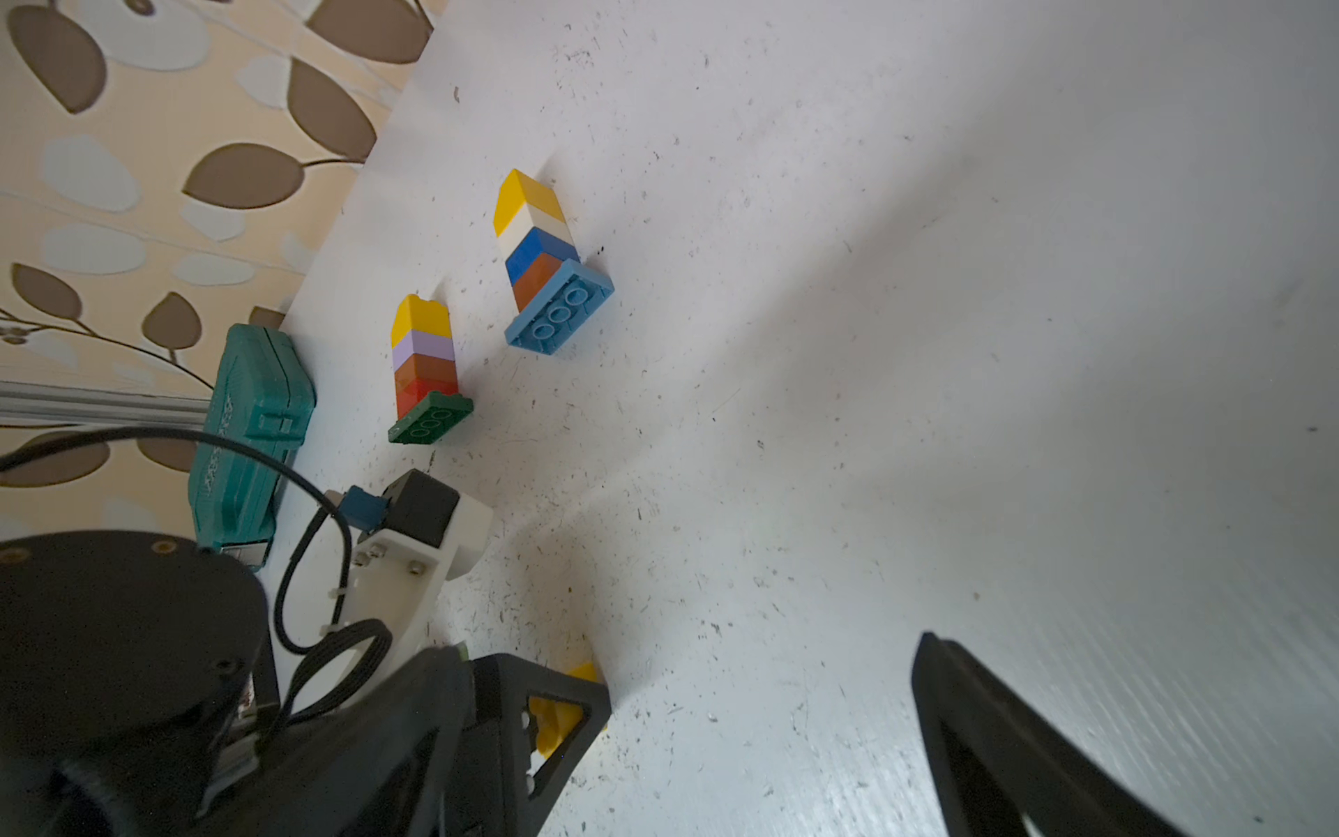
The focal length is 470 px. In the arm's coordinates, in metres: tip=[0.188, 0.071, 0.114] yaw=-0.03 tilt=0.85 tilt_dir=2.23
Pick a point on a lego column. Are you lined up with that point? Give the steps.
Lego column: pixel (429, 402)
Where the gripper would land if lowered vertically: (850, 588)
Offset right in the image ≈ -0.271 m
Offset up in the image ≈ 0.089 m
Image right, in the arm's axes = (cos(yaw), sin(yaw)) = (cos(-0.03), sin(-0.03)) = (1.000, -0.030)
Image up, in the arm's axes = (-sin(yaw), cos(yaw)) = (0.030, 1.000)
Move = offset right × image right + offset up × image up = -0.271 × (1.000, -0.030) + 0.089 × (0.030, 1.000) = (-0.268, 0.097) m
Goal = tip + move = (0.188, 0.071) + (-0.268, 0.097) = (-0.080, 0.168) m
Distance to move = √((-0.268)² + 0.097²) = 0.285 m
Lined up (within 0.02 m)? 0.285 ≥ 0.02, so no
